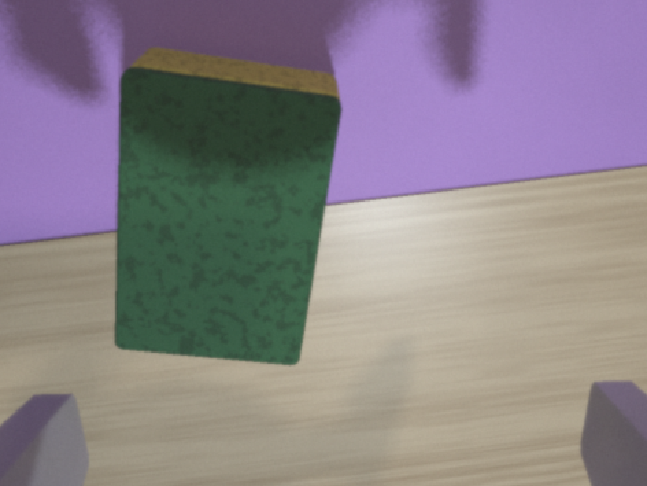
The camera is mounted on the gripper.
Q: For the fingers to point straight at the sponge located at 220,203, how much horizontal and vertical travel is needed? Answer in a sentence.
A: 3.1 centimeters left and 1.6 centimeters up should do it.
Q: In the wrist camera, up or down from the end effector centerline, how far is the surface at 481,113? Tell me briefly.
A: Target offset 3.1 centimeters up.
Q: Tell me the distance from the viewpoint to the sponge located at 220,203. Tell me briefly.
A: About 17.4 centimeters from the camera.
Q: Up or down, going by the wrist camera, to point the end effector at the surface at 189,32? Answer in a sentence.
A: That's a move up.
Q: Does the surface at 189,32 appear on the right-hand side relative to the gripper? True or false?
A: False.
Q: What's the approach distance from the fingertips to the surface at 481,113? Tell me briefly.
A: 9.9 centimeters ahead.
Q: How much left-right adjustment before the fingers are lined up with the surface at 481,113? Answer in a sentence.
A: My estimate is 4.7 centimeters right.
